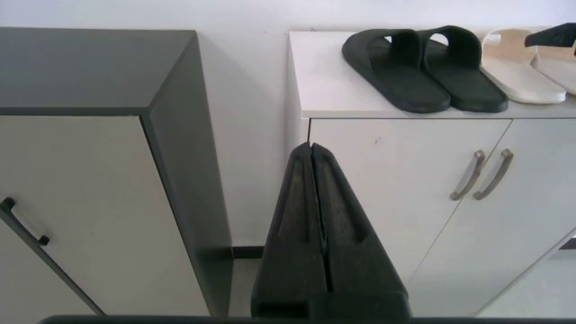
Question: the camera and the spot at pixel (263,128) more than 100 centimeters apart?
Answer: No

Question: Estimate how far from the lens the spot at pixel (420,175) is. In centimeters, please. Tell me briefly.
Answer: The camera is 45.4 centimeters from the spot at pixel (420,175).

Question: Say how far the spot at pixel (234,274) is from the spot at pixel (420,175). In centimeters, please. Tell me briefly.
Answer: Looks like 80.9 centimeters.

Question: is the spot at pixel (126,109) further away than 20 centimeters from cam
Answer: Yes

